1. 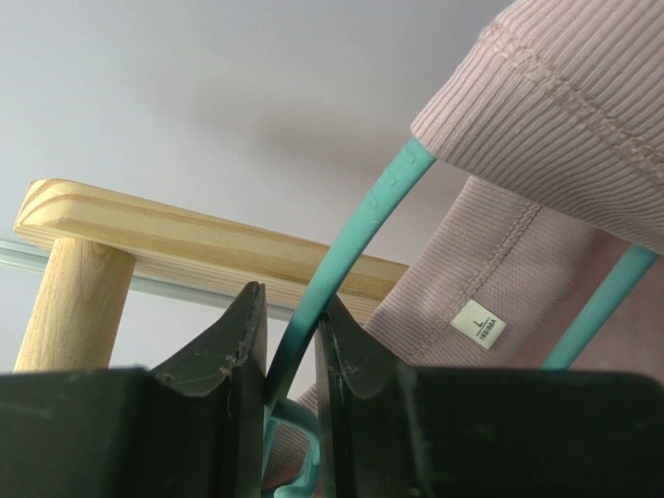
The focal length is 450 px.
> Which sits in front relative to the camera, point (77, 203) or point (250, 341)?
Point (250, 341).
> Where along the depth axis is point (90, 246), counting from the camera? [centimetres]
13.9 centimeters.
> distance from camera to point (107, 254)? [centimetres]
14.1 centimeters.
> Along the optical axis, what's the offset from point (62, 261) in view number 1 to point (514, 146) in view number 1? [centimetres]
-3.7 centimeters.
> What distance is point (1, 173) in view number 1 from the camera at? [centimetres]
39.4 centimeters.
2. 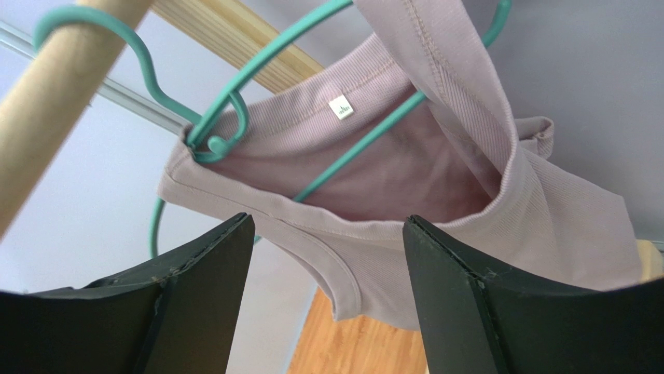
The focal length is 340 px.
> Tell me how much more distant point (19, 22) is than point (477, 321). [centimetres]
42.6 centimeters.
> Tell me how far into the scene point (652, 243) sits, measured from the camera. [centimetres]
36.0 centimeters.
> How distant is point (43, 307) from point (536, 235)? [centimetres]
26.4 centimeters.
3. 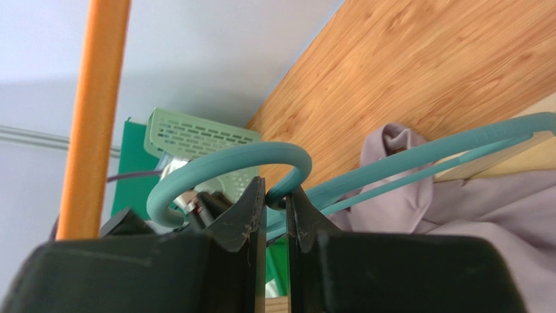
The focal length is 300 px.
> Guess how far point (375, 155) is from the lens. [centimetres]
41.0 centimeters.
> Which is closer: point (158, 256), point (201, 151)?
Point (158, 256).
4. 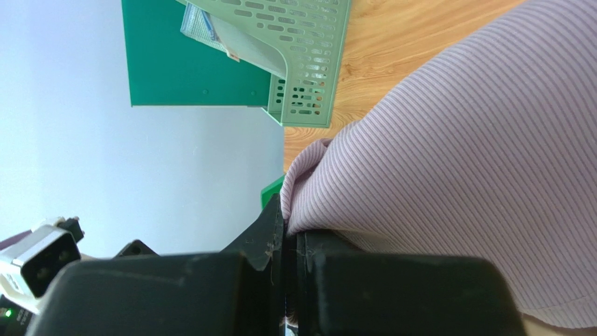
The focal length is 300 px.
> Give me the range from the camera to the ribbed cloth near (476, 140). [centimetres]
9.2 centimeters.
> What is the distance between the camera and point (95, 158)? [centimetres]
67.4 centimeters.
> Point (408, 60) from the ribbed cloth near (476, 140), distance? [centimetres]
29.3 centimeters.
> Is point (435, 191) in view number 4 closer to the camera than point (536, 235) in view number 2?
Yes.
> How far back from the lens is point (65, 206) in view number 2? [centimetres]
59.0 centimeters.
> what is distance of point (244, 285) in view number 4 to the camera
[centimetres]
3.9 centimeters.
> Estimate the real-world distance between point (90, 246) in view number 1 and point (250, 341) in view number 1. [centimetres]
7.3 centimeters.
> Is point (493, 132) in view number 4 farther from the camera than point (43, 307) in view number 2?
Yes.
